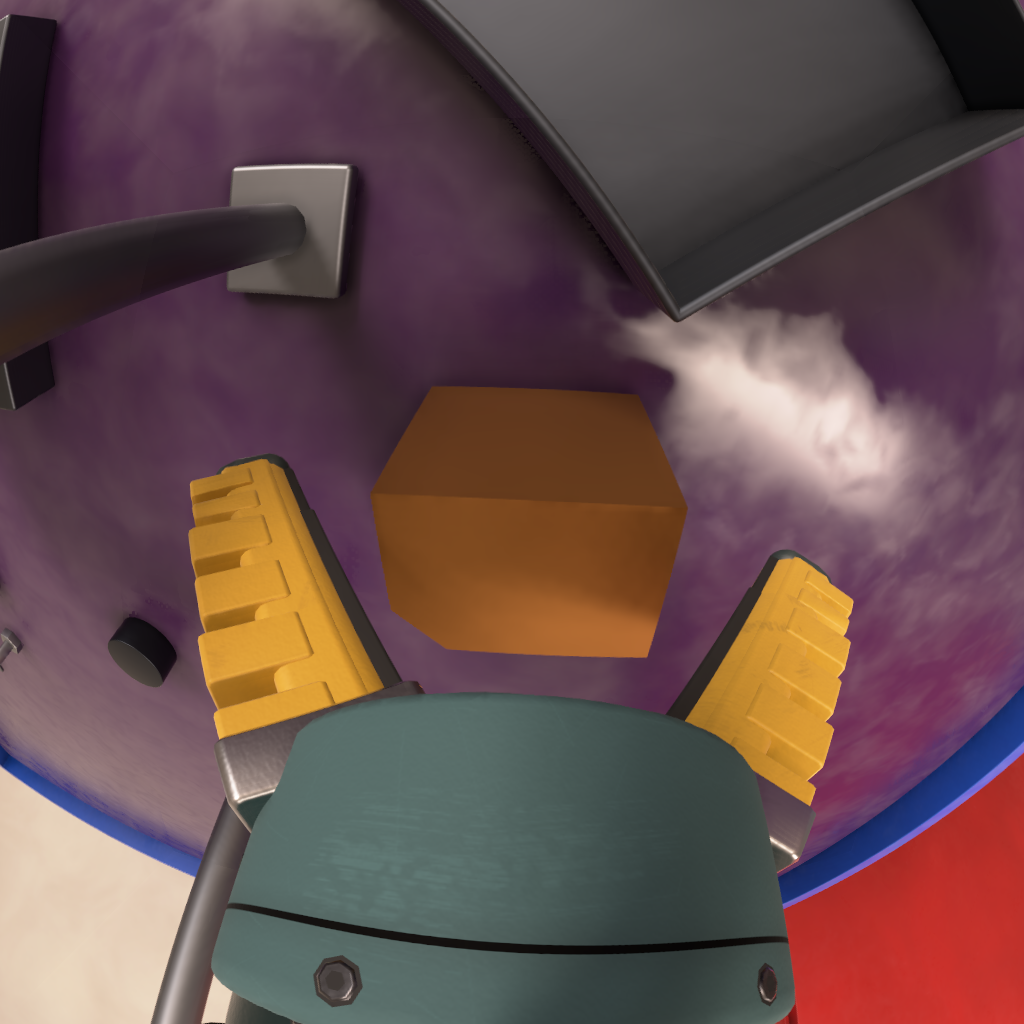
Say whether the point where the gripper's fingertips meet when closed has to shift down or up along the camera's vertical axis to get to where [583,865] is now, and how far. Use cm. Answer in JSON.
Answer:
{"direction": "down", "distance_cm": 1.6}

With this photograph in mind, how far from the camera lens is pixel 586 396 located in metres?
0.160

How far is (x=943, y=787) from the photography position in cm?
33.4

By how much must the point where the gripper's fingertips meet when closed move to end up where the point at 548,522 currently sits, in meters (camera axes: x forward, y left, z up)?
(-0.008, -0.004, 0.008)

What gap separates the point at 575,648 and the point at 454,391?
0.295 feet

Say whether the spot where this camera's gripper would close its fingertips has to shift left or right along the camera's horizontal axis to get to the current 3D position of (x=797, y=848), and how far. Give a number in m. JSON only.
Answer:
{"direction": "right", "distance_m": 0.032}

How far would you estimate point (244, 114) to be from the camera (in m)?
0.112

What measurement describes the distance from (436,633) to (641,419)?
8.6 cm

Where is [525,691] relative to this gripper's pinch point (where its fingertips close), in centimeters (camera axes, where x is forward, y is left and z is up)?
(13.9, -0.3, -8.6)

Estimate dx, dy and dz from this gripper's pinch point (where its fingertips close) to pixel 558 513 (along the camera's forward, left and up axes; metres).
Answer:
(-0.010, -0.006, 0.010)

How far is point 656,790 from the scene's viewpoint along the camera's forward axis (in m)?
0.038

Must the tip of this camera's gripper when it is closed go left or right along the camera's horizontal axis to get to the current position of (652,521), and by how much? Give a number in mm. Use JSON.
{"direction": "right", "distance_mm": 27}

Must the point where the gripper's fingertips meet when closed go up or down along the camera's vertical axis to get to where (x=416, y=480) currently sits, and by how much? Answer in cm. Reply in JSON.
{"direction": "up", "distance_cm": 1.7}

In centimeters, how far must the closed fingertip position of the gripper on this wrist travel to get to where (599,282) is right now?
8.8

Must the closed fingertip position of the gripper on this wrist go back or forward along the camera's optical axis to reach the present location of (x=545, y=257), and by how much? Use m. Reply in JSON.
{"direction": "forward", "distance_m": 0.022}

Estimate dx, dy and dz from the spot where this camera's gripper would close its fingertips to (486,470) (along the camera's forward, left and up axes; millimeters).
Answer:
(-1, 10, 20)

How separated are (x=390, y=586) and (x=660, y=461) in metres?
0.075

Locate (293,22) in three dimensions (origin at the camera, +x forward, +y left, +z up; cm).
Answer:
(9.4, 7.0, 15.6)

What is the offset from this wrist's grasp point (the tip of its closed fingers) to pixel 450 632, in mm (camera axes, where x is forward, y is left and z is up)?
(13, 21, -22)

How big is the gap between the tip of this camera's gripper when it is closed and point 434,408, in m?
0.059
